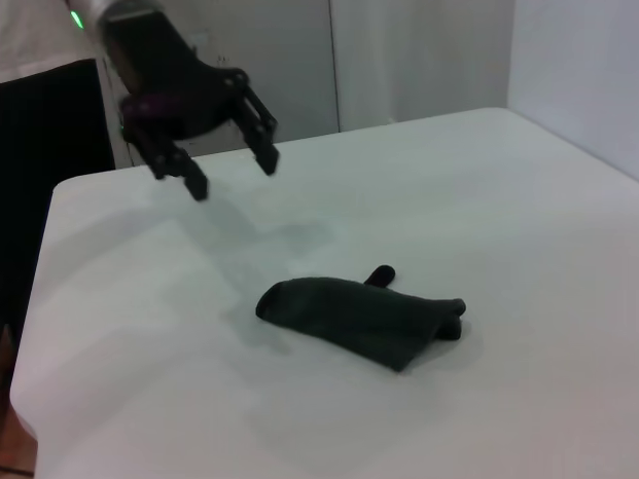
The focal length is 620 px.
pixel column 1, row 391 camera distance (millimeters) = 1465
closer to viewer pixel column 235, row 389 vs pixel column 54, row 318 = pixel column 235, row 389
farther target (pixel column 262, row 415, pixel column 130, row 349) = pixel column 130, row 349
